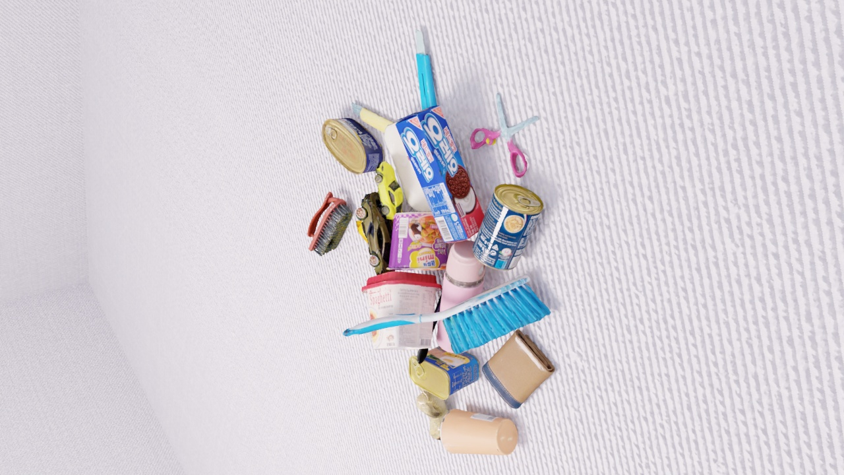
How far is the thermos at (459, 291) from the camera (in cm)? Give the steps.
Edges: (472, 241), (447, 351)
Physical size parallel to the image plane ≈ 18.7 cm
Size in pixels = √((472 − 447)² + (351 − 241)²) = 113 px
Focal length ≈ 610 px
Depth = focal length × physical size / size in pixels = 610 × 18.7 / 113 = 100.9 cm
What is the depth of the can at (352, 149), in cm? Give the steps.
Edges: (324, 121), (376, 169)
Physical size parallel to the image plane ≈ 13.6 cm
Size in pixels = √((376 − 324)² + (169 − 121)²) = 71 px
Depth = focal length × physical size / size in pixels = 610 × 13.6 / 71 = 116.8 cm
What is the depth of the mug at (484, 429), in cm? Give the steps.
Edges: (440, 430), (518, 435)
Physical size parallel to the image plane ≈ 13.6 cm
Size in pixels = √((518 − 440)² + (435 − 430)²) = 78 px
Depth = focal length × physical size / size in pixels = 610 × 13.6 / 78 = 106.4 cm
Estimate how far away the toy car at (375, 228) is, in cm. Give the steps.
Edges: (363, 198), (389, 270)
Physical size parallel to the image plane ≈ 13.7 cm
Size in pixels = √((389 − 363)² + (270 − 198)²) = 77 px
Depth = focal length × physical size / size in pixels = 610 × 13.7 / 77 = 108.5 cm
